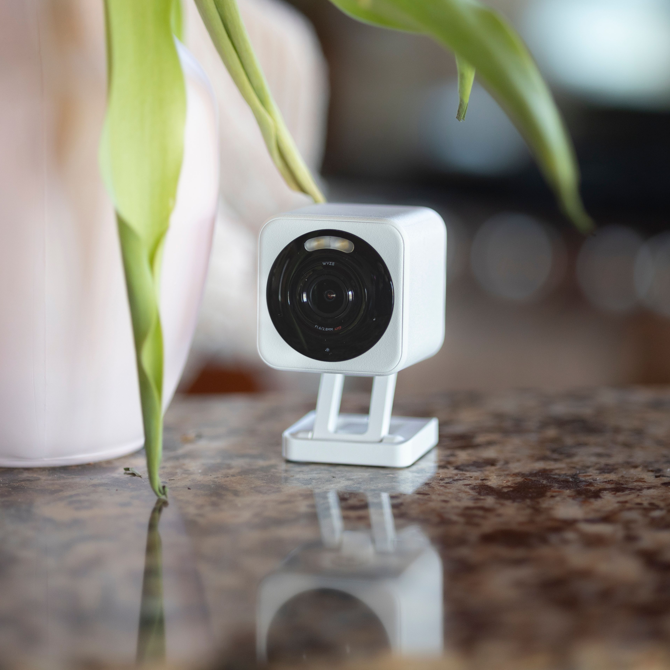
<question>The camera stand — how long is it? Round it.</question>
<answer>Approx. 5cm.</answer>
<question>How wide does the hand have to open to take the white security camera? Round it.</question>
<answer>Approx. 6cm.</answer>
<question>Check the length of the white security camera. Round it.</question>
<answer>Approx. 8cm.</answer>
